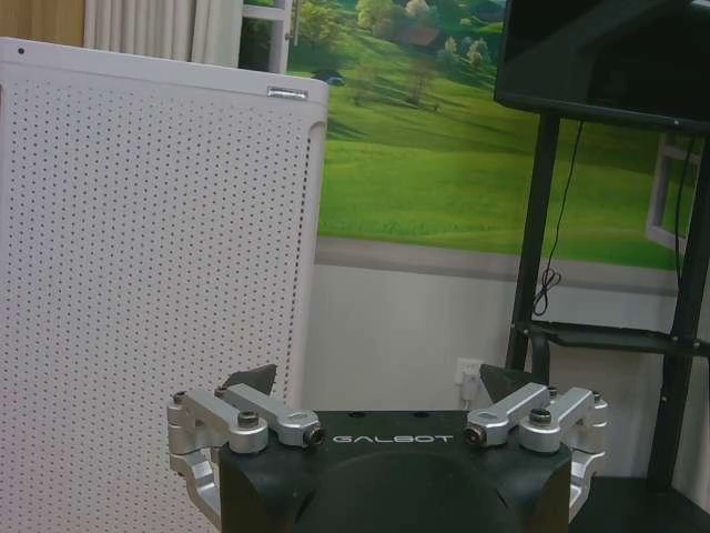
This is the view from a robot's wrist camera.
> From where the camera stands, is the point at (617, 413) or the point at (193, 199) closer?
the point at (193, 199)
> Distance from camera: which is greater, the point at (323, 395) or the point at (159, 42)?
the point at (323, 395)
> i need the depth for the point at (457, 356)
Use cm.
around 138 centimetres
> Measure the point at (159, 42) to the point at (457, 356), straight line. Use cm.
around 121 centimetres
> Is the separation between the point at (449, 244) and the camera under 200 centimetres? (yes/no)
yes
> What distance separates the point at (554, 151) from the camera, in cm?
around 119 centimetres
